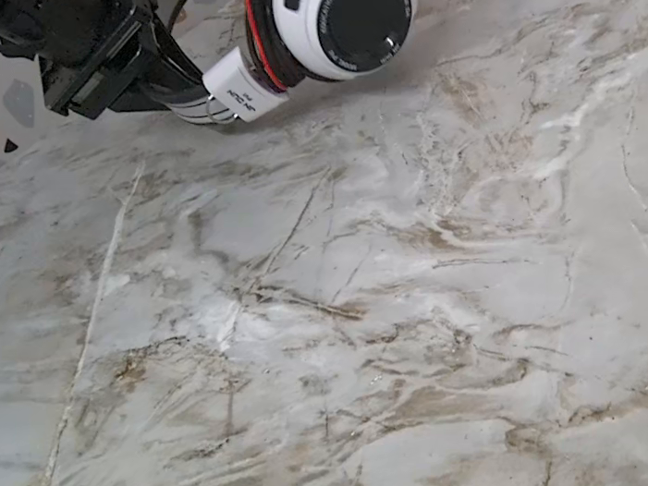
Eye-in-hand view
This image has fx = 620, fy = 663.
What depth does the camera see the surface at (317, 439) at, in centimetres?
29.5cm

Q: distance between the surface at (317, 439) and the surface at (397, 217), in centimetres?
13.9cm

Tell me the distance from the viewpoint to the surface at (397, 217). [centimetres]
38.0cm

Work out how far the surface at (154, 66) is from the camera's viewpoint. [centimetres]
49.8cm

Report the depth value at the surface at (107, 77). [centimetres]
49.7cm

